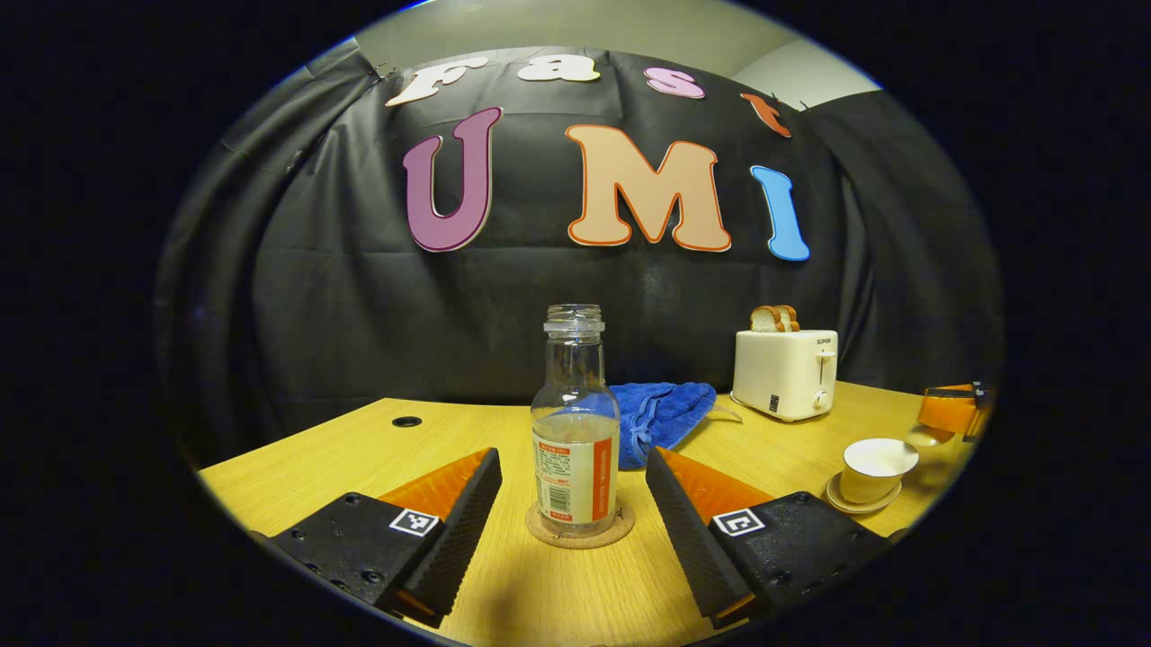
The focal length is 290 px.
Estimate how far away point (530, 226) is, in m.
0.467
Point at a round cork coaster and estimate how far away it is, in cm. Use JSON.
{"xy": [621, 527], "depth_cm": 17.6}
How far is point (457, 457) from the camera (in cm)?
30.6
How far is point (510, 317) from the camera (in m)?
0.492
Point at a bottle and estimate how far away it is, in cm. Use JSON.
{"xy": [573, 405], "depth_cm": 16.1}
